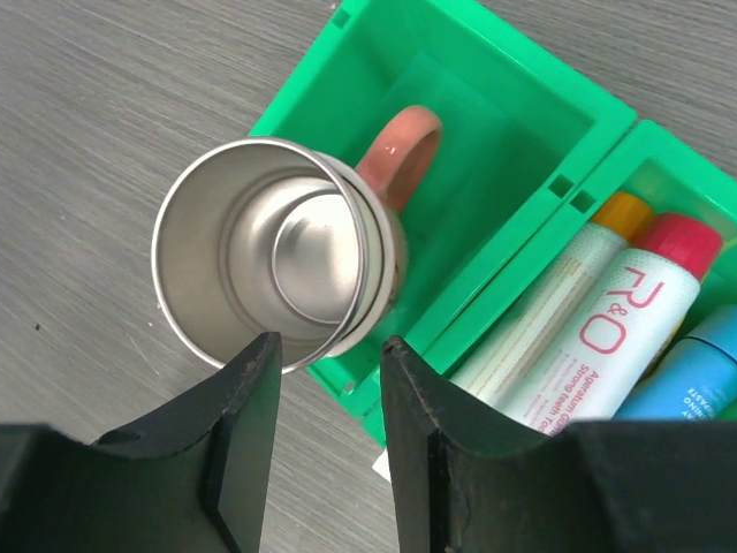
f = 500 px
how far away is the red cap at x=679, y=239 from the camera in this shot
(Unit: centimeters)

19

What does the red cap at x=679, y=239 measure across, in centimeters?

2

